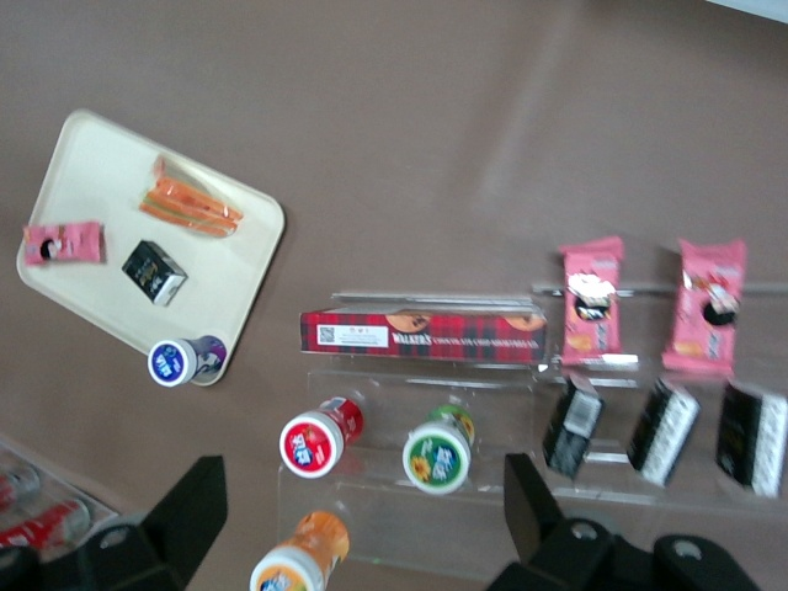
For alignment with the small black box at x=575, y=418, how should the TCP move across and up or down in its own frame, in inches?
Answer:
You'd move 6.0in right and 3.0in down.
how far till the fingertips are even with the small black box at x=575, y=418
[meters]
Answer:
Around 0.223m forward.
